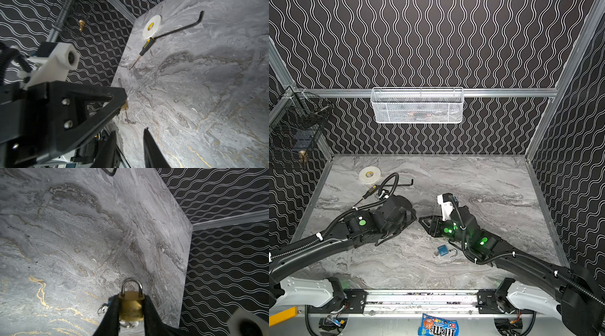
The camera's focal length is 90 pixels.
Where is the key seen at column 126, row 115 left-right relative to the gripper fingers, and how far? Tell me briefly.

Just about 11 millimeters left.

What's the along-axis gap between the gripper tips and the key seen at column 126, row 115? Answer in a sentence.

It's 253 millimeters.

